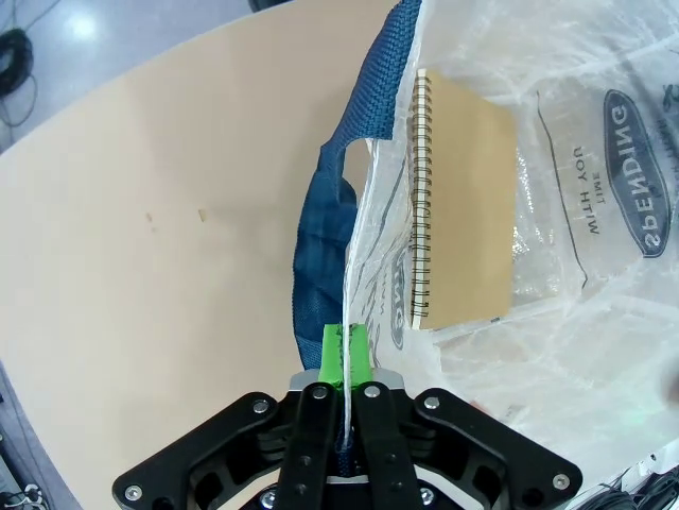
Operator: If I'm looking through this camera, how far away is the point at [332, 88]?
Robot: Roughly 14.0 inches.
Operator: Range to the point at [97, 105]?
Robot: Roughly 13.9 inches.
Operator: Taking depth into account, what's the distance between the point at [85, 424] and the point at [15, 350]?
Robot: Roughly 5.5 inches.
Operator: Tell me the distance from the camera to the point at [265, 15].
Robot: Roughly 13.7 inches.
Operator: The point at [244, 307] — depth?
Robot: Roughly 14.6 inches.
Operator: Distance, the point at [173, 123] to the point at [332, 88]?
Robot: Roughly 6.6 inches.
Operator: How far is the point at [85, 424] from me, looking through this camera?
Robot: Roughly 14.8 inches.
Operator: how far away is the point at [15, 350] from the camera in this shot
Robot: Roughly 14.5 inches.
